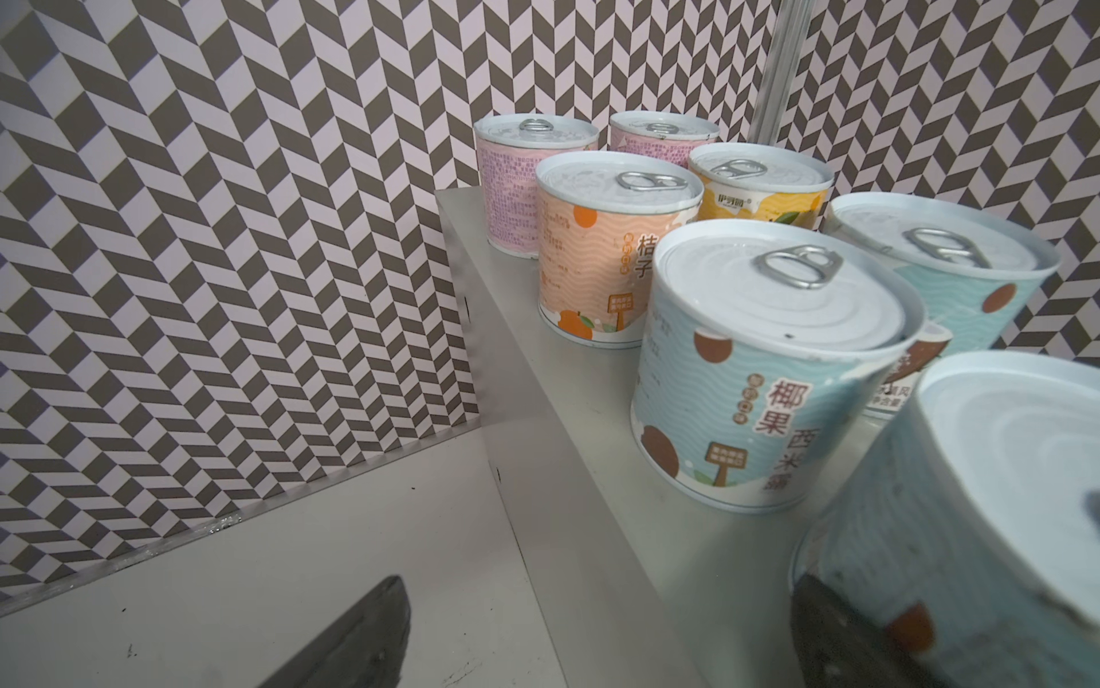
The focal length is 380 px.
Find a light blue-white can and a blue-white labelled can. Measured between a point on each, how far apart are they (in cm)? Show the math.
Light blue-white can: pixel (975, 264), depth ≈ 13.5 cm
Blue-white labelled can: pixel (781, 325), depth ≈ 9.9 cm
Difference across the image ≈ 8.9 cm
Depth difference = 13.5 − 9.9 = 3.6 cm
Straight-line distance = √(difference across the image² + depth difference²) = √(8.9² + 3.6²) = 9.6 cm
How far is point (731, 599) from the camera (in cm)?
10.8
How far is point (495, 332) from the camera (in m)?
0.232
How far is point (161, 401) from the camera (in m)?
0.398
